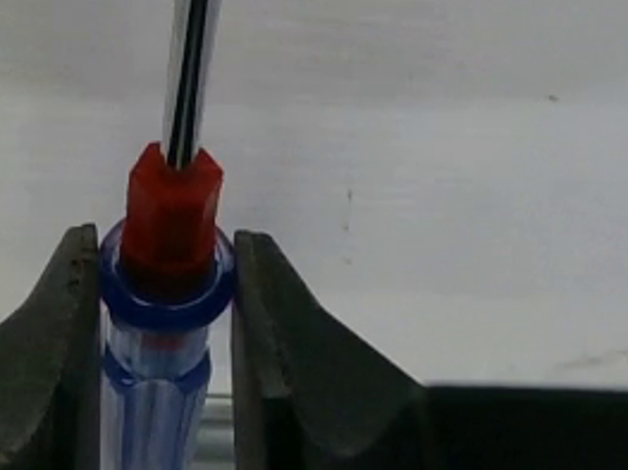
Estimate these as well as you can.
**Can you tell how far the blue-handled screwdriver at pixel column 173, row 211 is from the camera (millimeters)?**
That's 118 millimeters.

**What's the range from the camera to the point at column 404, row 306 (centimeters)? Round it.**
It's 22 centimeters away.

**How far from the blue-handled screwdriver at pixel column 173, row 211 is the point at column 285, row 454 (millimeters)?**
That's roughly 44 millimeters.

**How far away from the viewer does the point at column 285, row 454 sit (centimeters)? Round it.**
It's roughly 8 centimeters from the lens.

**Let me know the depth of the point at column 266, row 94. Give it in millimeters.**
About 172 millimeters from the camera.

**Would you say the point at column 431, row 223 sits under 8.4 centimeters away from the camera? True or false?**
False.

